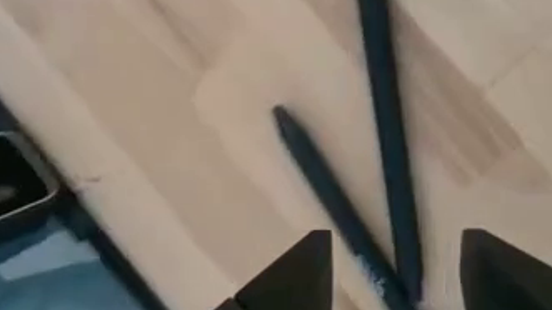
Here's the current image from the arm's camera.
The side-to-side move that centers the gripper on the black frame rail at <9, 107> is 18 centimeters to the left.
The along-axis distance from the fingertips to the black frame rail at <9, 107> works out to 17 centimeters.
